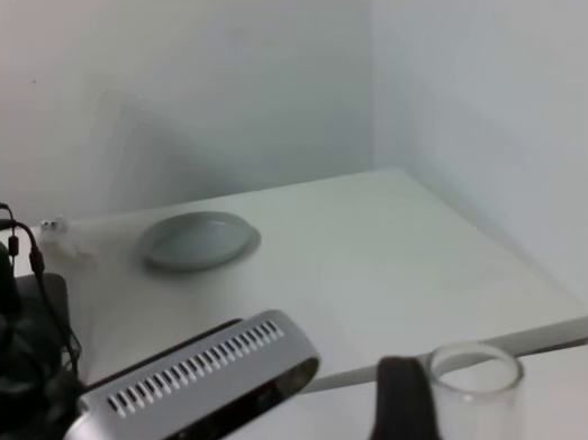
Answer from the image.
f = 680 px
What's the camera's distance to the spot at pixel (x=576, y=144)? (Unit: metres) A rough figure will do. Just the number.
0.83

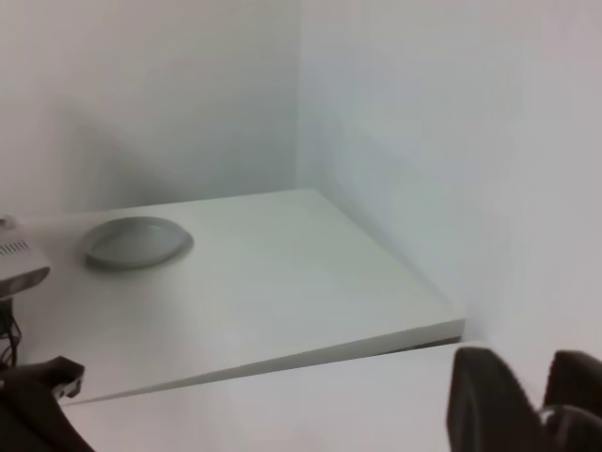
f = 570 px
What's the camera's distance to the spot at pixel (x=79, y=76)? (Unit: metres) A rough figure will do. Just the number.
1.29

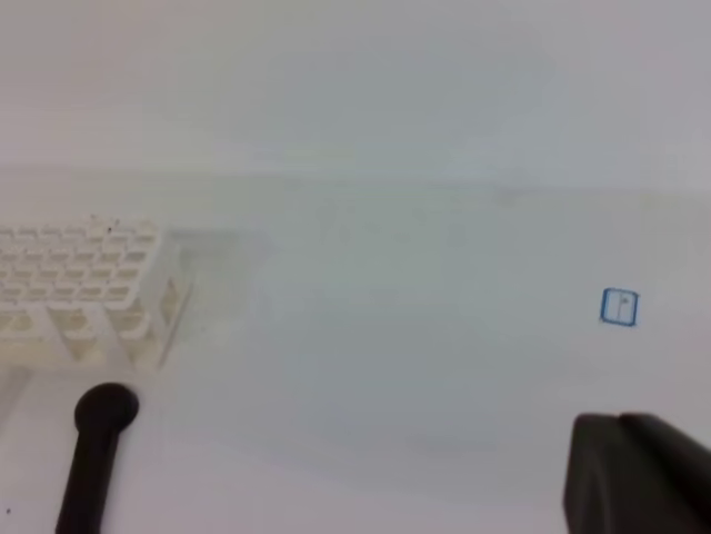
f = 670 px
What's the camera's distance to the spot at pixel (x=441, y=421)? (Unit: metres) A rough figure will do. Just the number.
0.45

